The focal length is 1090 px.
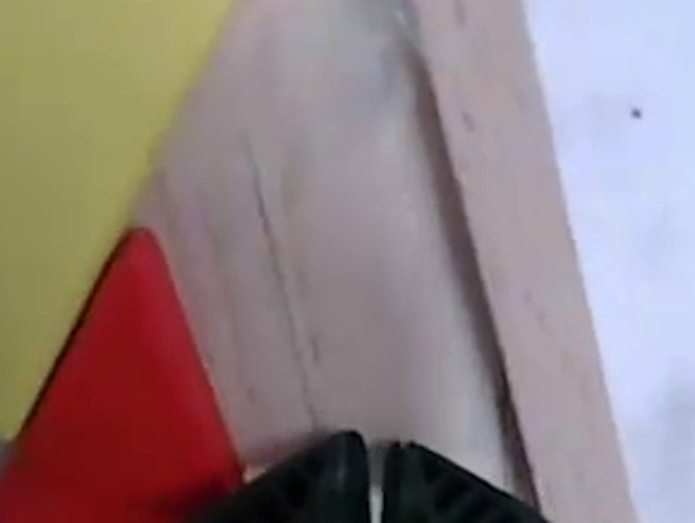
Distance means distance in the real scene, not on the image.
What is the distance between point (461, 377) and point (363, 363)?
1.2 cm

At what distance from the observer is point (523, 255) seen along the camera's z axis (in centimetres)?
12.8

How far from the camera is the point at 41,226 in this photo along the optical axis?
0.127 metres

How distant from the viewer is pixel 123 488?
0.445ft

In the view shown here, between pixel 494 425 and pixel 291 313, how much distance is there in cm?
3.0

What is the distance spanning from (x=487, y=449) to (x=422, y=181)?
37 mm

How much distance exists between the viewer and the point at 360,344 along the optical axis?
135 millimetres

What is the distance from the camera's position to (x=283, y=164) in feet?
0.420

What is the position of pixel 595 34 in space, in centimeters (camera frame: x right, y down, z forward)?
(2.7, -2.5, 12.0)

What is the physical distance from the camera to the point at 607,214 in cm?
12.7

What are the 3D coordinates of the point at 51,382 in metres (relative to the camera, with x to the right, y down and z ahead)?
(-0.036, 0.015, 0.133)

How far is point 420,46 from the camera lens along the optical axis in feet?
0.399

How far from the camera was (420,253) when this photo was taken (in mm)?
130

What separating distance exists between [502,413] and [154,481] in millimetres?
44

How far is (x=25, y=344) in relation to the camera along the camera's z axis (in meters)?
0.131

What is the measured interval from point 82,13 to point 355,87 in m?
0.031

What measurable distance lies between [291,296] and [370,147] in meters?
0.021

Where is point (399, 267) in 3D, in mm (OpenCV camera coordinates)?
(6, 1, 131)
